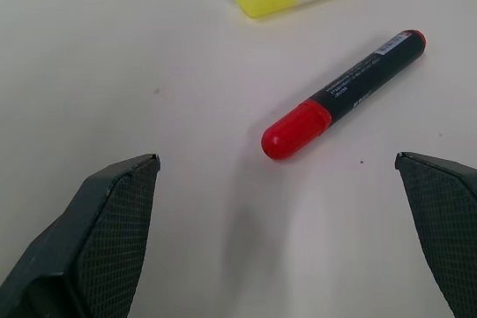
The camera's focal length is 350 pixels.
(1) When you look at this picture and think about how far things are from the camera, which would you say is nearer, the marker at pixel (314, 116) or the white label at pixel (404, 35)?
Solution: the marker
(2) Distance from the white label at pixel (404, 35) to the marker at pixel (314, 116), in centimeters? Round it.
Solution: 9 cm
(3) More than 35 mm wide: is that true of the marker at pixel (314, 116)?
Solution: no
